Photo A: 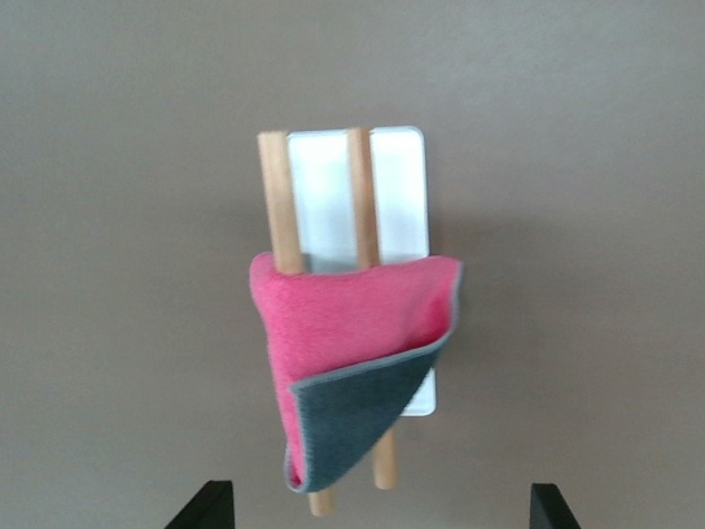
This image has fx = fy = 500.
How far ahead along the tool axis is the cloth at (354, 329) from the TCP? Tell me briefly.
The cloth at (354, 329) is 13.2 cm ahead.

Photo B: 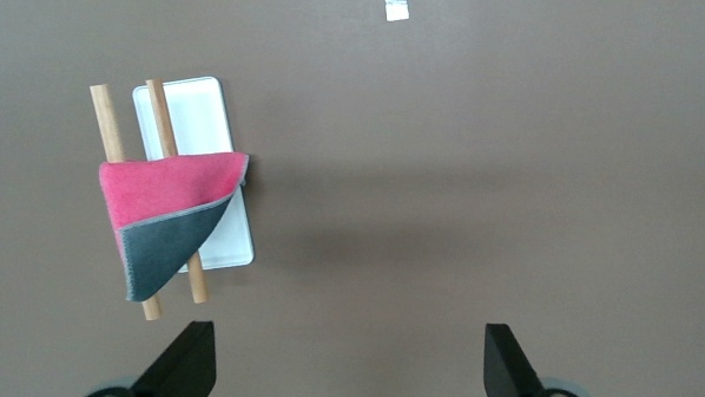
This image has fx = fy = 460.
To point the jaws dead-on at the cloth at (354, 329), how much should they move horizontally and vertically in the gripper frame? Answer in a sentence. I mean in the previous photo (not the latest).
The move is 2.6 cm to the left and 3.5 cm up.

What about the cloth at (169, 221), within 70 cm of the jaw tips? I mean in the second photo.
Yes.

